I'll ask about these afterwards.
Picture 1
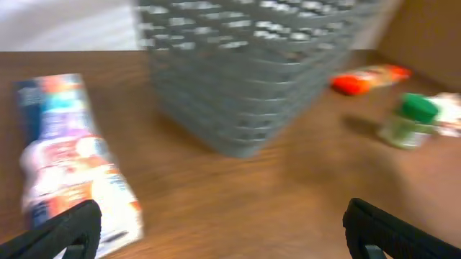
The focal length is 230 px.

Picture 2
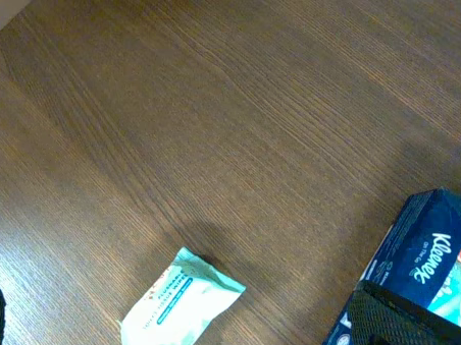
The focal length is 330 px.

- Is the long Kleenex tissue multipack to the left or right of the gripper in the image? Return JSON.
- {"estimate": "right"}
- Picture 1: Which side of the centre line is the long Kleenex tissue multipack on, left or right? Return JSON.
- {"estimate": "left"}
